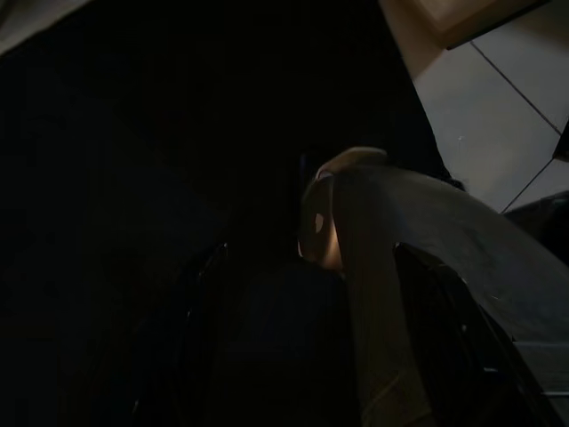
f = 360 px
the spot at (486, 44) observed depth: 577 millimeters.
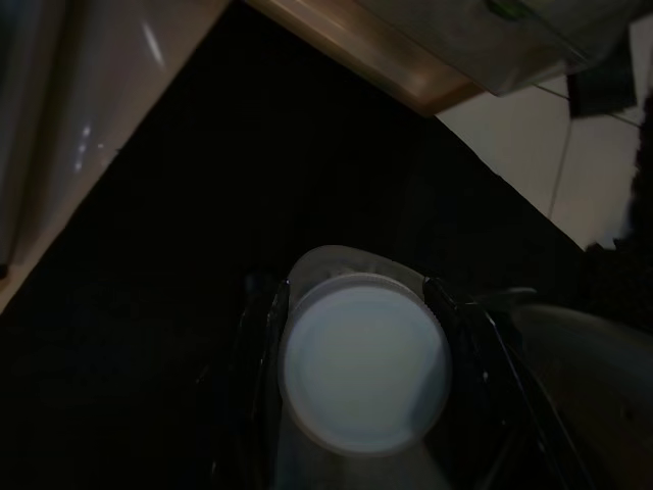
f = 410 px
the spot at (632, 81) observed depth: 792 millimeters.
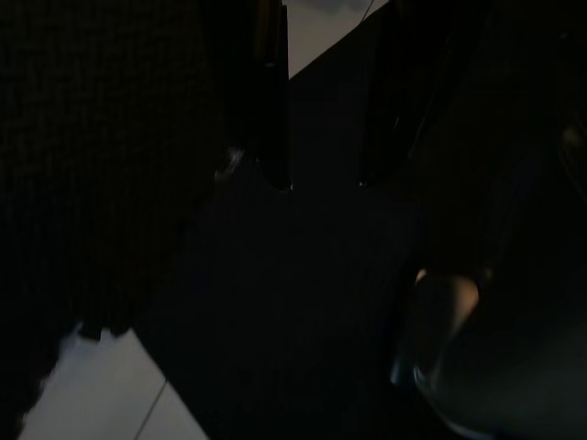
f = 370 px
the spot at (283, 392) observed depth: 526 millimeters.
